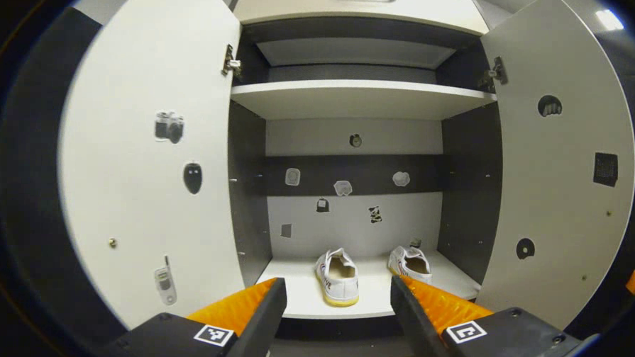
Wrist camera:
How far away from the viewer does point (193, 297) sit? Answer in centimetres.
20.0 cm

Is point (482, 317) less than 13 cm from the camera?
yep

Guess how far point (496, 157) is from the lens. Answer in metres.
0.323 m

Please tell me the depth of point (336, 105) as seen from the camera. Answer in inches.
17.3 in

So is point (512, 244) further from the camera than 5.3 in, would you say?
yep

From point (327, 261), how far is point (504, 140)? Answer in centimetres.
44.0 cm

